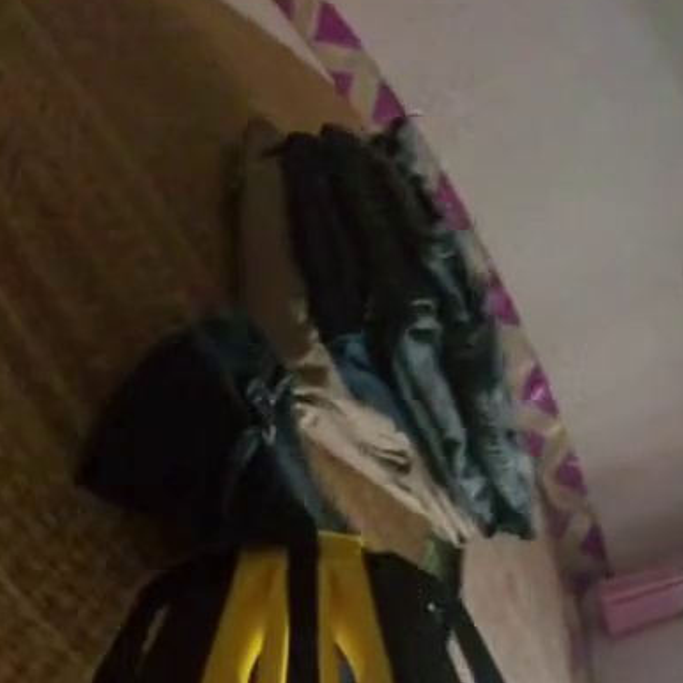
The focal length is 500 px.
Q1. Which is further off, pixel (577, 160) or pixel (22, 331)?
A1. pixel (577, 160)

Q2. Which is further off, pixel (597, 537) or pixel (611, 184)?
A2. pixel (597, 537)

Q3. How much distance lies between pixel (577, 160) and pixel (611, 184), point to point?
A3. about 16 centimetres

